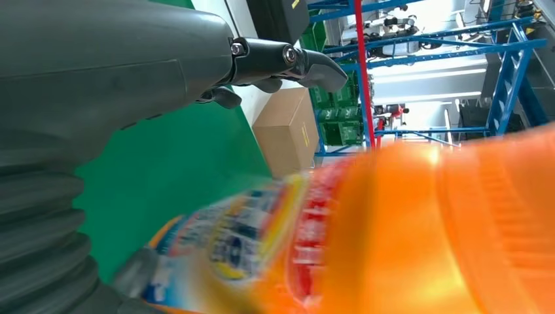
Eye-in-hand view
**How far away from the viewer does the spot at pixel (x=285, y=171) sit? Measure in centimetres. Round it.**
About 89 centimeters.

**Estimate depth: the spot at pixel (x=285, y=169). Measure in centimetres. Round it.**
About 88 centimeters.

